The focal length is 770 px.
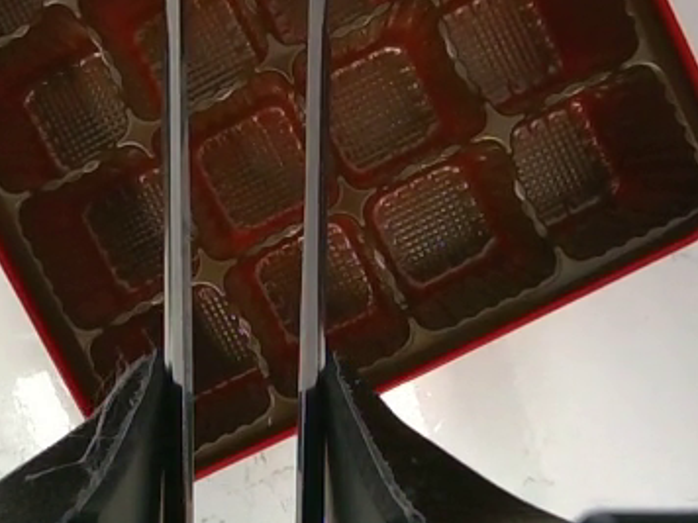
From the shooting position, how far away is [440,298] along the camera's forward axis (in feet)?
0.800

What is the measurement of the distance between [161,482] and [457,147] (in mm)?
127

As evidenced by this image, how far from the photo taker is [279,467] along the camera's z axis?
266 mm

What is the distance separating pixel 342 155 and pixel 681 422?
0.146m

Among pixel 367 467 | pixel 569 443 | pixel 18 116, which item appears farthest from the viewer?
pixel 569 443

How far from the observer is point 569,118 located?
9.95 inches

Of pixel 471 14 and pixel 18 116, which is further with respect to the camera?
pixel 471 14

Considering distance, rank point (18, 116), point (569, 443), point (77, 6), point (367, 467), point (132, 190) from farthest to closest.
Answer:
point (569, 443) → point (132, 190) → point (18, 116) → point (77, 6) → point (367, 467)

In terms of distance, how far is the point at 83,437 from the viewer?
98 millimetres

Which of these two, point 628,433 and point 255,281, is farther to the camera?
point 628,433

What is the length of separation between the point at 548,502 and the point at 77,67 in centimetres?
21.3

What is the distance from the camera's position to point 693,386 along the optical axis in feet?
0.889

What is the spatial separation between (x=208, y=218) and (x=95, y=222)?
37 mm

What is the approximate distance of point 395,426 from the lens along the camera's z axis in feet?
0.350

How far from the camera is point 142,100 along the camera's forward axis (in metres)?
0.206

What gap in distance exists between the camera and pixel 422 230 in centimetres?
25.3

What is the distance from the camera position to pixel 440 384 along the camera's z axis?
266 millimetres

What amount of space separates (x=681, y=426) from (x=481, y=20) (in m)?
0.151

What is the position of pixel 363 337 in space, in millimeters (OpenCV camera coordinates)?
(4, 24, 242)

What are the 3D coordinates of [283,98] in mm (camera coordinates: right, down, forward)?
(-21, -52, 243)

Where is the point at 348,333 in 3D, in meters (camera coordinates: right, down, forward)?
(-0.001, 0.024, 0.251)

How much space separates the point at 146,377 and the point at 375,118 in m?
0.143

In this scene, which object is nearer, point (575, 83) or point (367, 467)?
point (367, 467)
